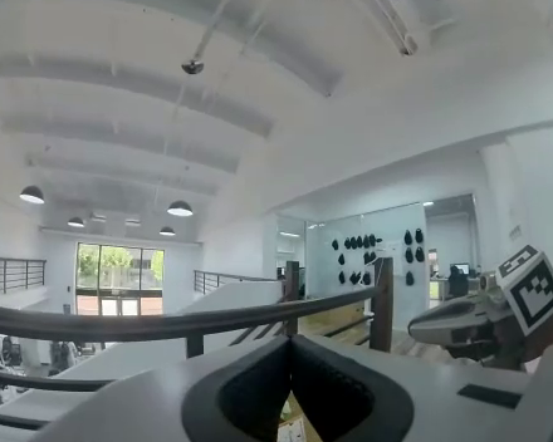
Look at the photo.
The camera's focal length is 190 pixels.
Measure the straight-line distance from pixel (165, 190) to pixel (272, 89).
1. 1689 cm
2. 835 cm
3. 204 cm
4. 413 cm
4.
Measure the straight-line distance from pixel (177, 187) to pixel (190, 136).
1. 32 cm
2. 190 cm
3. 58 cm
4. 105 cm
2.
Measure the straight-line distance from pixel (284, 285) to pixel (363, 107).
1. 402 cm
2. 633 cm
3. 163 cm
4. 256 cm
4.
